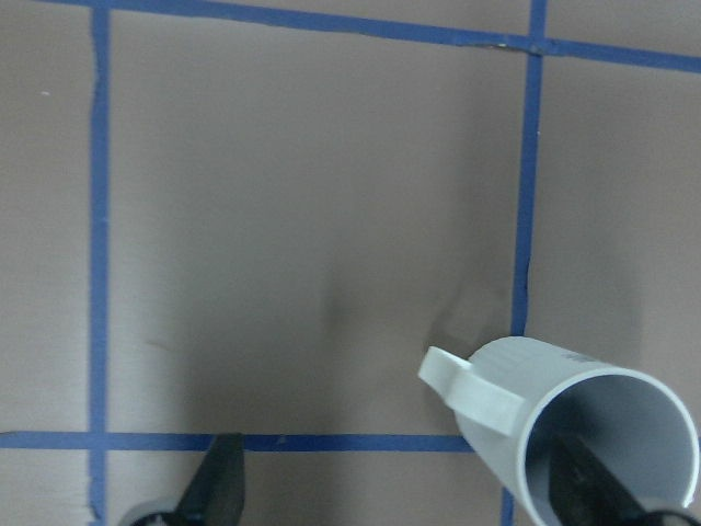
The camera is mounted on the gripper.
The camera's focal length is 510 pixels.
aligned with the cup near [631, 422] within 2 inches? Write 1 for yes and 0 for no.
0

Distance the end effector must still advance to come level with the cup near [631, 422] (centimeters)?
About 9 centimeters

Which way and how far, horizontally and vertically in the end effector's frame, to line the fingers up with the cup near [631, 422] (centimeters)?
12 centimeters right / 3 centimeters down

